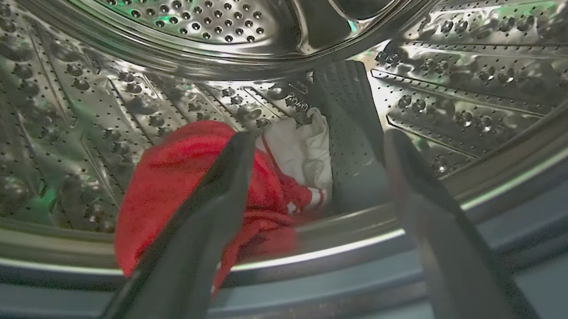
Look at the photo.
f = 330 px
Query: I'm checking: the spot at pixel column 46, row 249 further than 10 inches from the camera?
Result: No
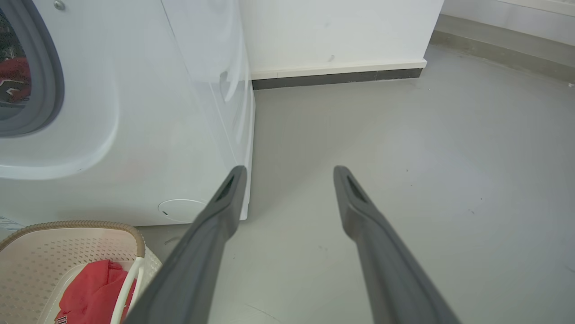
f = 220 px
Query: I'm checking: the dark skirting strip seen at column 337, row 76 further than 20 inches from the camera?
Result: Yes
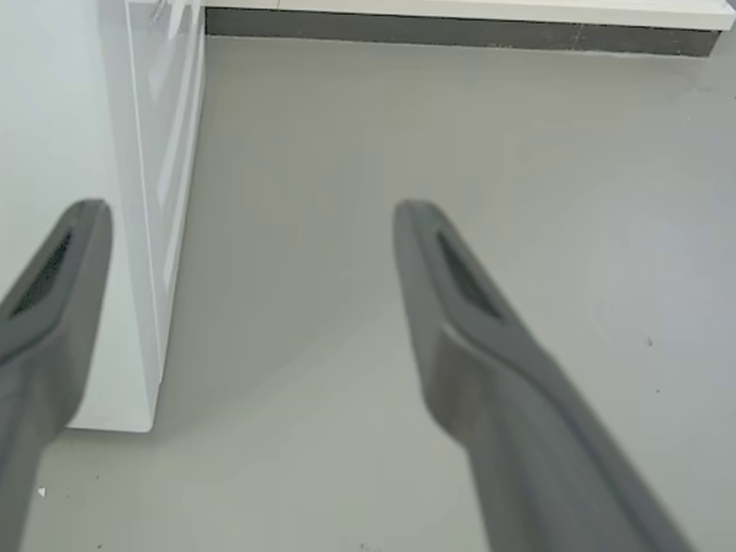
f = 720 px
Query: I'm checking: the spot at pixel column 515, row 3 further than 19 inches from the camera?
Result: Yes
